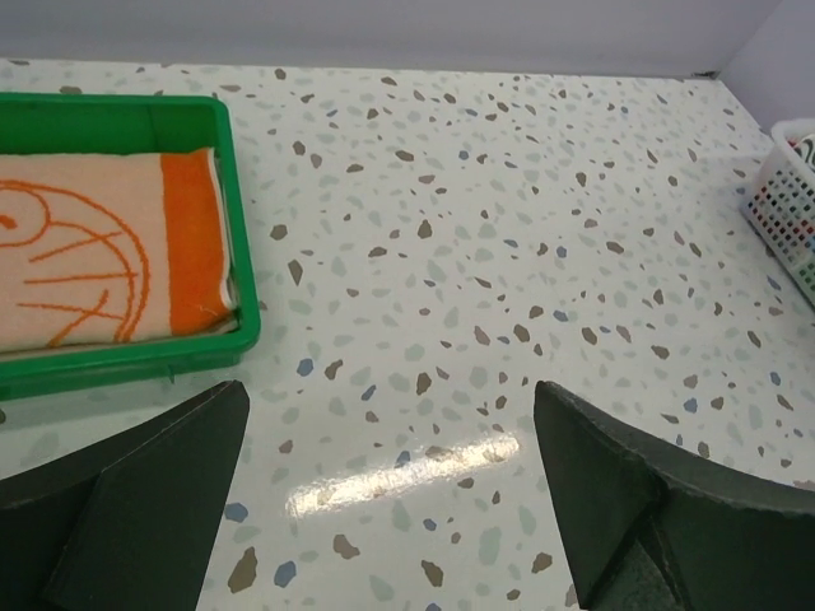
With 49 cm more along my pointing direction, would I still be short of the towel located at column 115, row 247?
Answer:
no
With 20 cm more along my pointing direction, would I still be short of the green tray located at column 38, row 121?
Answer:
yes
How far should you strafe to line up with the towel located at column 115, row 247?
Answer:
left 8.7 in
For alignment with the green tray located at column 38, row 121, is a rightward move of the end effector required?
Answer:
no
